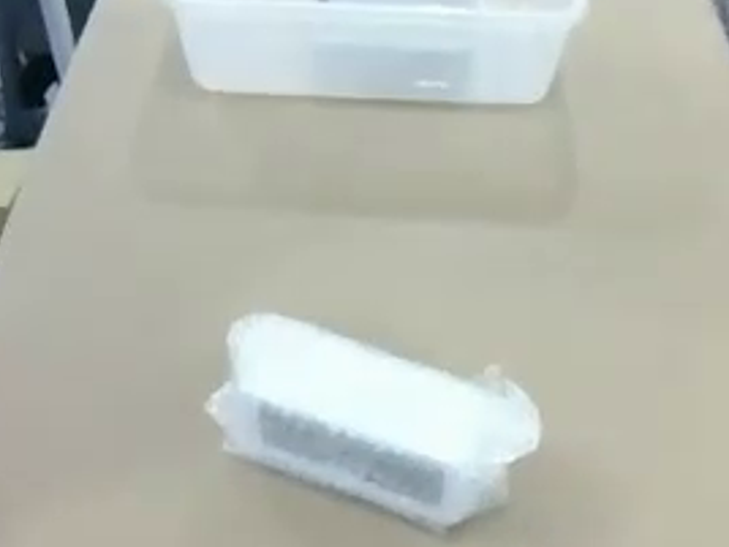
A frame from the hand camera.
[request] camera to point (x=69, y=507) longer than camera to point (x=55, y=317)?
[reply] No
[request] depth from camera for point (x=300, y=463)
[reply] That's 21.6 in.
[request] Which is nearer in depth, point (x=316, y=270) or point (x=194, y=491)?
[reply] Going with point (x=194, y=491).
